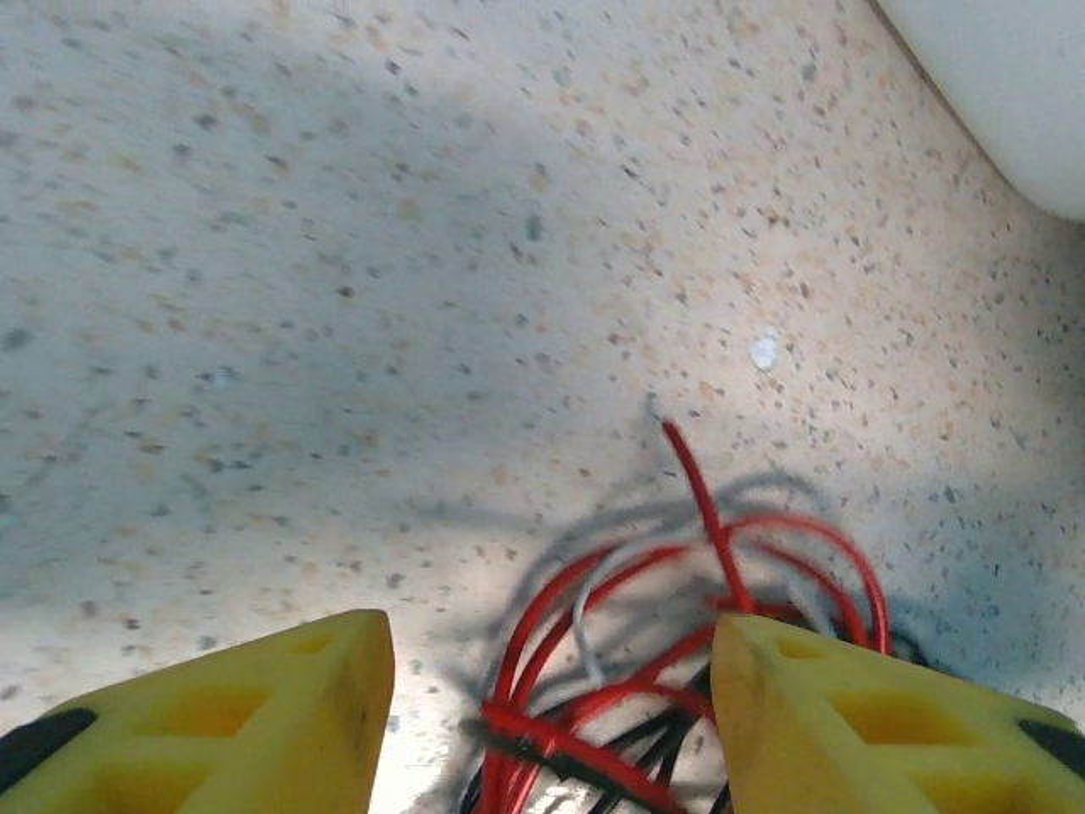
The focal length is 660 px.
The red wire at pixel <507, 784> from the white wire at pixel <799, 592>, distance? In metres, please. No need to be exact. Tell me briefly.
approx 0.08 metres
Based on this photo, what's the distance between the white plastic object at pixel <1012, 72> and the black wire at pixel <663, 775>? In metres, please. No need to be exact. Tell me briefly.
roughly 0.18 metres
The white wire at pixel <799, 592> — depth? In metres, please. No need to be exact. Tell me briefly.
About 0.16 metres.
